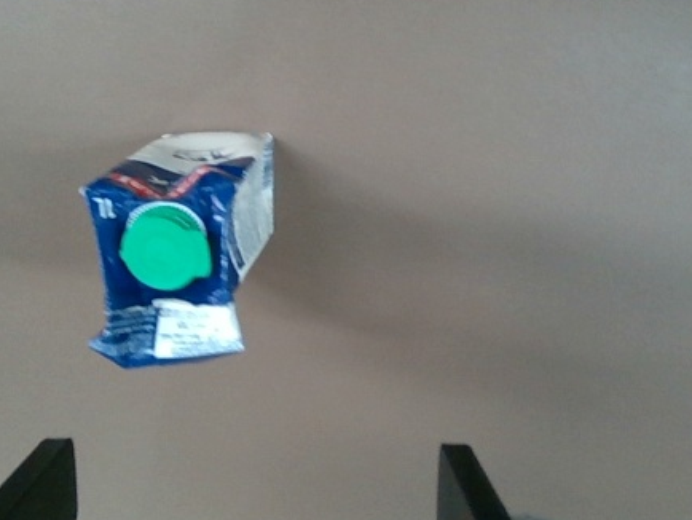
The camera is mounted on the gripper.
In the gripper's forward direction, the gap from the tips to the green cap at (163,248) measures 79 millimetres.
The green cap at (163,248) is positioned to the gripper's left.
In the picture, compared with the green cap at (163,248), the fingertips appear lower.
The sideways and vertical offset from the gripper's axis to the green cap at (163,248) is 42 millimetres left and 45 millimetres up.
